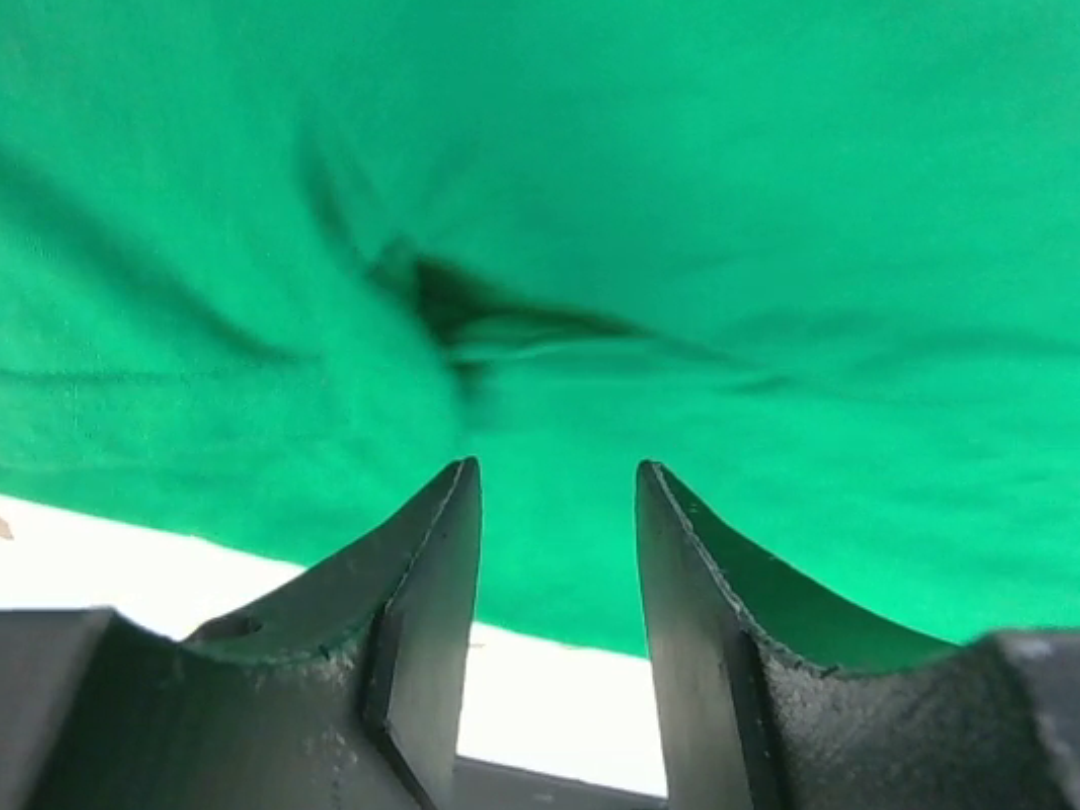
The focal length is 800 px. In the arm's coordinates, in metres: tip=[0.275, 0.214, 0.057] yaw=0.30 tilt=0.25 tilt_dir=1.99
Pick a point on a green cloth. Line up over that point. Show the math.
Green cloth: pixel (311, 193)
Going straight down, the gripper lands at: (564, 338)
Offset right in the image ≈ -0.053 m
Offset up in the image ≈ 0.036 m
Image right, in the arm's axes = (cos(yaw), sin(yaw)) = (cos(0.30), sin(0.30)) = (0.955, 0.296)
Image up, in the arm's axes = (-sin(yaw), cos(yaw)) = (-0.296, 0.955)
Move = offset right * image right + offset up * image up = -0.053 * (0.955, 0.296) + 0.036 * (-0.296, 0.955) = (-0.061, 0.019) m
Goal = tip + move = (0.275, 0.214) + (-0.061, 0.019) = (0.214, 0.233) m
Length of the move = sqrt((-0.061)^2 + 0.019^2) = 0.064 m
Lined up already (within 0.02 m)? 0.064 >= 0.02, so no
